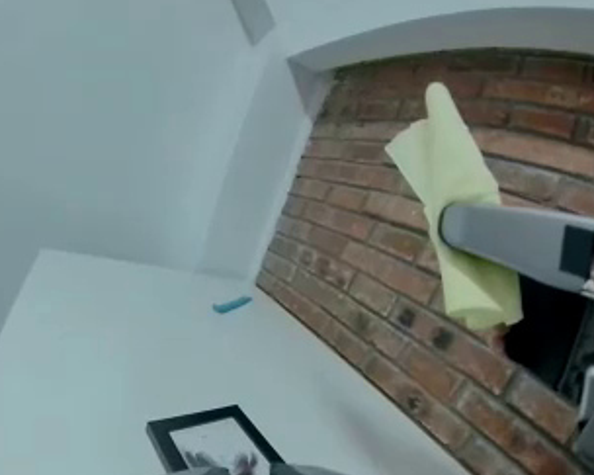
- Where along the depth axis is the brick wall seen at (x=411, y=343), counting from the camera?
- 50.0 cm.
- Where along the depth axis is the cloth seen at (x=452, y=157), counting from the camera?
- 16.5 cm.
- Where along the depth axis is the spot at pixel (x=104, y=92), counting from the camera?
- 68.3 cm.
